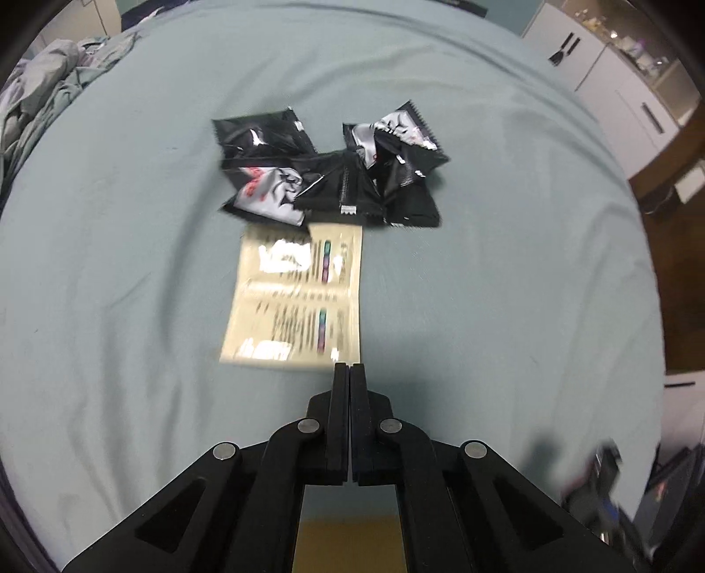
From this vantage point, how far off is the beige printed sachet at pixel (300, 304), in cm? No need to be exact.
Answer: 16 centimetres
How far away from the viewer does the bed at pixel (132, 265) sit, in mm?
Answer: 151 millimetres
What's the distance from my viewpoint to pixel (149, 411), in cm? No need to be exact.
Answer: 14 centimetres
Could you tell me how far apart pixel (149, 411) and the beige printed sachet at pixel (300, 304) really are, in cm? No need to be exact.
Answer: 13 centimetres
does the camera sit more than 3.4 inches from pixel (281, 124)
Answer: yes
